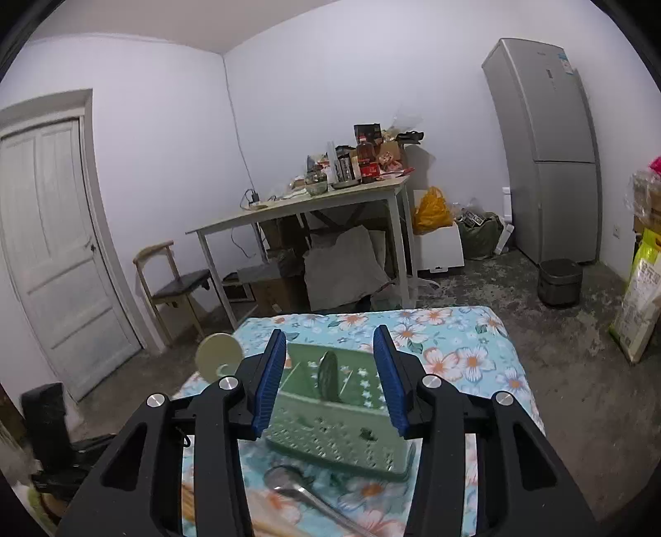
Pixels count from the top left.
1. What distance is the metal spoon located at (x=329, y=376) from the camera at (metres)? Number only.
0.18
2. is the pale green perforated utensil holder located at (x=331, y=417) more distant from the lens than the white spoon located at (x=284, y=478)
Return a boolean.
false
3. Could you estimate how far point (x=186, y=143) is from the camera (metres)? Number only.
1.80
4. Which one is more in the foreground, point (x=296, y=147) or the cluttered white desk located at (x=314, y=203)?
cluttered white desk located at (x=314, y=203)
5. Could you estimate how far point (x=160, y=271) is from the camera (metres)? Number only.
1.59
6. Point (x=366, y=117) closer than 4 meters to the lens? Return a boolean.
true
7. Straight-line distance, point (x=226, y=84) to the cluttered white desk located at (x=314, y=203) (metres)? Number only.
2.46
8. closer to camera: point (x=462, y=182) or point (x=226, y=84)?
point (x=462, y=182)
